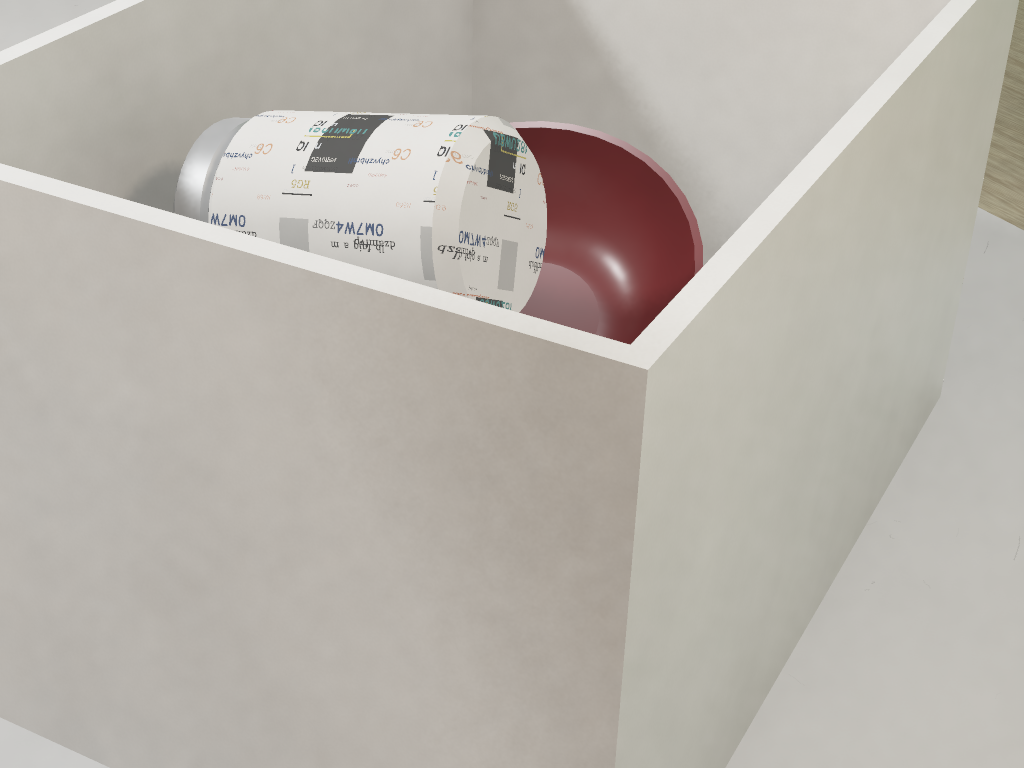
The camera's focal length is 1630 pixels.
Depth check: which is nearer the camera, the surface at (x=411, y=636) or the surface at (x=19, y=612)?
the surface at (x=411, y=636)

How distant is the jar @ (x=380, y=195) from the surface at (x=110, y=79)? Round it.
12 cm

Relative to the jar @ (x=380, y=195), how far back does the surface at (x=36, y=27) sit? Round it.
64 cm

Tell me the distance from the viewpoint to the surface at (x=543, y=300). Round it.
63 cm

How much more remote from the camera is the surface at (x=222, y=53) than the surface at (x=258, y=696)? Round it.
12 cm

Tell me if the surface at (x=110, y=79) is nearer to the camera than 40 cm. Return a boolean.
false

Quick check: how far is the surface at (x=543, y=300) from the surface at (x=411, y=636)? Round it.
21 cm

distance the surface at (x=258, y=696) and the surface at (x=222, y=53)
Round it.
25 cm

